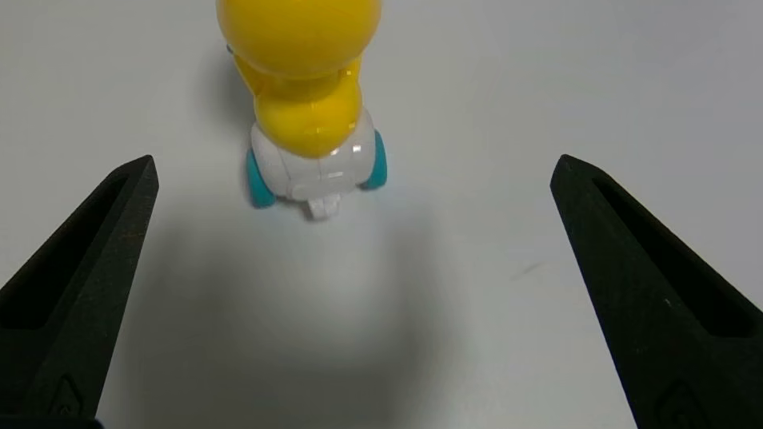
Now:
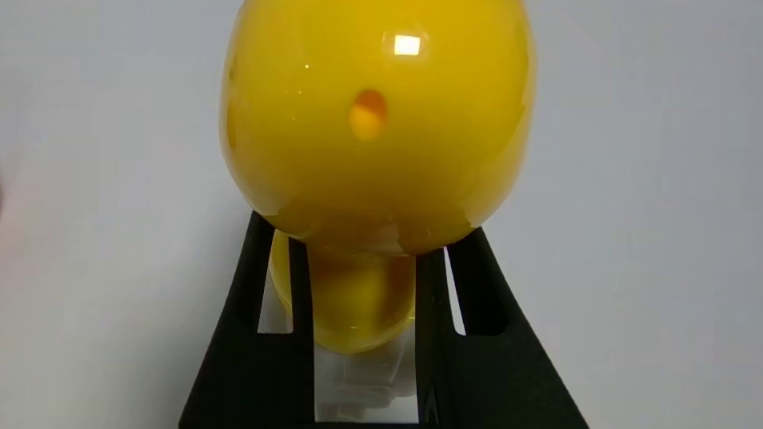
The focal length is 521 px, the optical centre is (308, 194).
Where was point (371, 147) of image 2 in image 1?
moved
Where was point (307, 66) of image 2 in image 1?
moved
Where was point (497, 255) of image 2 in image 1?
out of view
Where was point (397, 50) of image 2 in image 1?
moved
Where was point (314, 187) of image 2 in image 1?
moved
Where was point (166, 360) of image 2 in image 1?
[69, 114]
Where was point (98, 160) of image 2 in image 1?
out of view
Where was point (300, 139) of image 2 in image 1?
moved
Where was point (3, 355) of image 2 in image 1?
out of view
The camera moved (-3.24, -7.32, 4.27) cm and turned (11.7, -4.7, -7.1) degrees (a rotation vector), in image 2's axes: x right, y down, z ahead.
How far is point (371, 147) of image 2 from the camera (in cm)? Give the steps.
Match in image 1: it moved, so can't triangulate
Depth ≈ 7.4 cm
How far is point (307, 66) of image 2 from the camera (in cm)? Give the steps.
Match in image 1: it moved, so can't triangulate
Depth ≈ 7.4 cm
